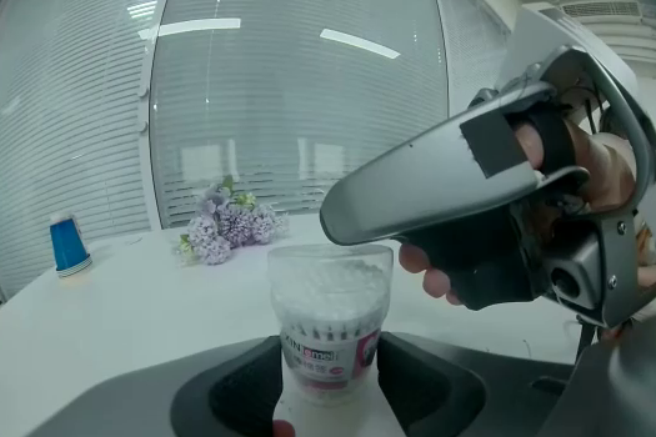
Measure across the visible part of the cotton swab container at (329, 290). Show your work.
Actual span ≈ 3.8 cm
Edge pixels: (281, 324), (380, 324)
Span in the image = 380 − 281 = 99 px
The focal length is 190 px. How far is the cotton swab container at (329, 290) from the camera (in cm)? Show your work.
Distance = focal length × actual span / span in the image = 190 × 3.8 / 99 = 7.3 cm
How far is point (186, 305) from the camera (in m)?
0.164
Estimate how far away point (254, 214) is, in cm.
30.7
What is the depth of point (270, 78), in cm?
39.8
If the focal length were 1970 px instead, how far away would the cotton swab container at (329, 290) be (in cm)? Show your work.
Distance = focal length × actual span / span in the image = 1970 × 3.8 / 99 = 75.6 cm
